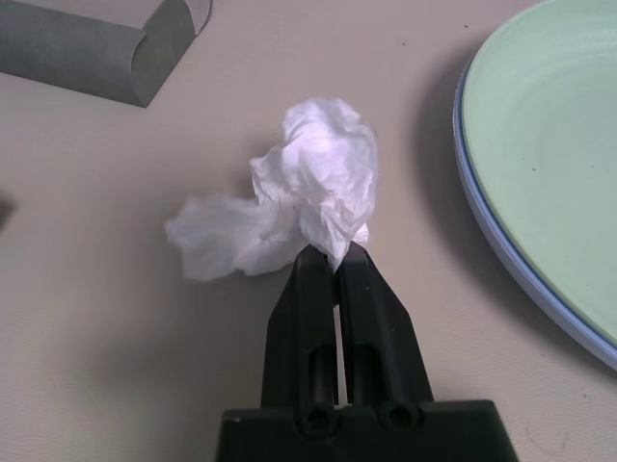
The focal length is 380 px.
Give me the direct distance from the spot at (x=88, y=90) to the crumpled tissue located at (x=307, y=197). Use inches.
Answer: approx. 5.1 inches
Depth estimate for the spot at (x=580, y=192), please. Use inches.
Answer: approx. 5.9 inches
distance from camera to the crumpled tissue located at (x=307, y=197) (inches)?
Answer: approx. 4.4 inches
